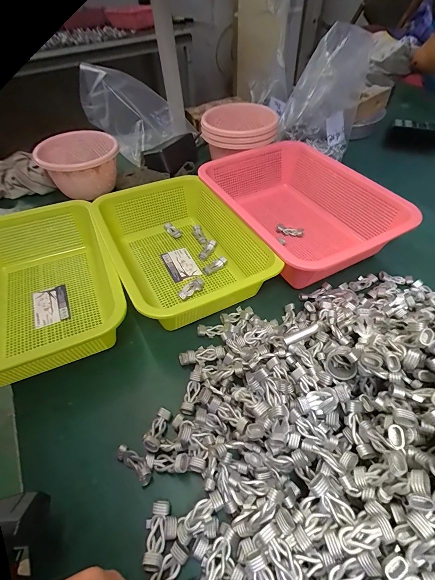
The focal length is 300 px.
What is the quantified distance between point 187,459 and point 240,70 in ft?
8.063

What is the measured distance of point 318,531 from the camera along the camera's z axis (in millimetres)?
216

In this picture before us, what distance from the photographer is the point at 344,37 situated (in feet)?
1.726

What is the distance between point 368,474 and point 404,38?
5.491 ft

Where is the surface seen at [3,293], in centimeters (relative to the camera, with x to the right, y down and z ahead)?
(-33.8, 0.6, 46.9)

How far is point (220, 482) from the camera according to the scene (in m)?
0.258

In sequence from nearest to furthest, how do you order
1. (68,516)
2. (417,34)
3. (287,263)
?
(68,516) < (287,263) < (417,34)

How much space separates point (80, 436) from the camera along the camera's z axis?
0.993 ft

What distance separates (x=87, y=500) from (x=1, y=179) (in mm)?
572

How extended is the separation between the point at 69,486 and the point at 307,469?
21.7cm

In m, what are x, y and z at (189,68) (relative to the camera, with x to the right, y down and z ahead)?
(-0.147, -1.172, 1.574)

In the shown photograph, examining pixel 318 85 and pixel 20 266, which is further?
pixel 318 85

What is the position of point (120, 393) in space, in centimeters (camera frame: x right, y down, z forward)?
(-11.1, 11.8, 33.8)

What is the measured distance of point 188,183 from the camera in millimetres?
503

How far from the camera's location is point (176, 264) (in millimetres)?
458

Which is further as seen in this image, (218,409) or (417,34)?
(417,34)

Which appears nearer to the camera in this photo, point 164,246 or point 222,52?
point 164,246

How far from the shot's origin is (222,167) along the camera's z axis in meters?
0.529

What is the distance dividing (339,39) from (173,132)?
38.0 centimetres

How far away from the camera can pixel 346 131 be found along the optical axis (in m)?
0.632

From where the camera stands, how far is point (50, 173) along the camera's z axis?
19.85 inches

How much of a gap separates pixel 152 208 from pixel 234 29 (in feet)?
6.846

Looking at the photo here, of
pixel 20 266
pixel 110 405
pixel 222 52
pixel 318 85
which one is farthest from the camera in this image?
pixel 222 52
